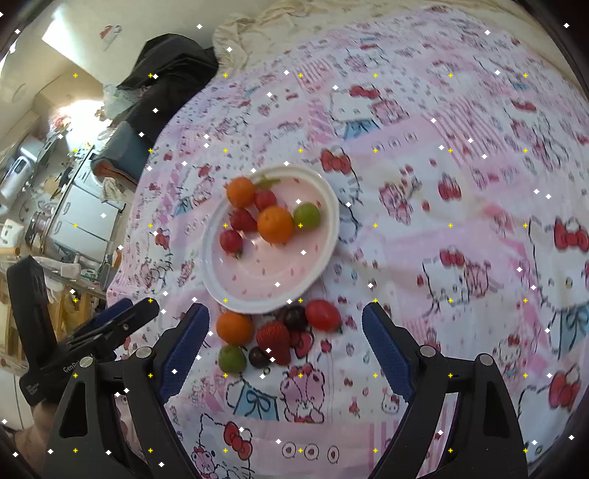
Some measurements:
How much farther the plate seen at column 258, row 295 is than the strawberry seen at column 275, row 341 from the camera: 2.1 inches.
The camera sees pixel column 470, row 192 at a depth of 6.6 inches.
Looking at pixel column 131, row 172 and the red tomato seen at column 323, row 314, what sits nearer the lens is the red tomato seen at column 323, row 314.
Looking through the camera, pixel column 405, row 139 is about 8.8 inches away.
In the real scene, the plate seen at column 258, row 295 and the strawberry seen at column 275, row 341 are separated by 2.6 inches, point to point.
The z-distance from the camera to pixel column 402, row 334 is 3.1 inches.
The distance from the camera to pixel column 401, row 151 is 8.7 inches.
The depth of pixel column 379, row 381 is 6.0 inches.
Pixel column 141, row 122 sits 21.2 inches from the camera.
